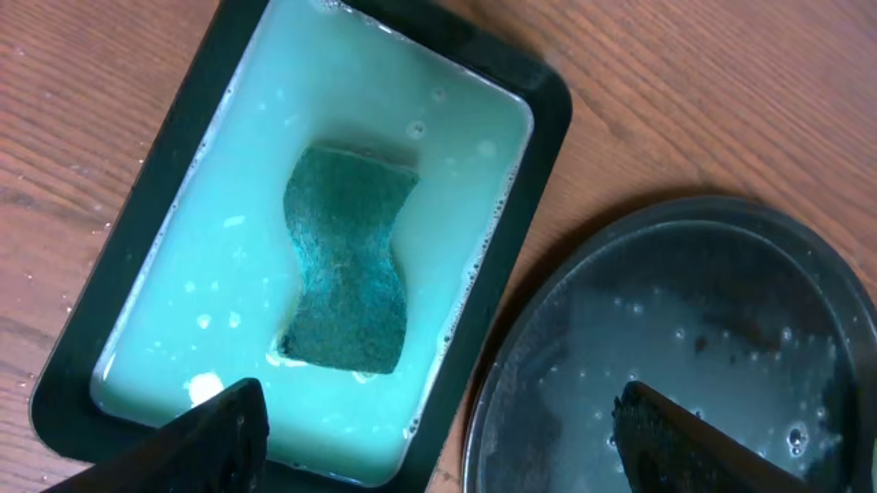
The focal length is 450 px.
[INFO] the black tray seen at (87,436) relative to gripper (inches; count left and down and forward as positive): [6.6, 4.0, 3.0]
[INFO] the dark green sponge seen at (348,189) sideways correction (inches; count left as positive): 1.9
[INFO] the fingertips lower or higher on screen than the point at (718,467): higher
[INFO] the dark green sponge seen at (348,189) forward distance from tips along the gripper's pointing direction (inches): 5.9
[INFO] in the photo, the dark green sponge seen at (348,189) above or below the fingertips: above
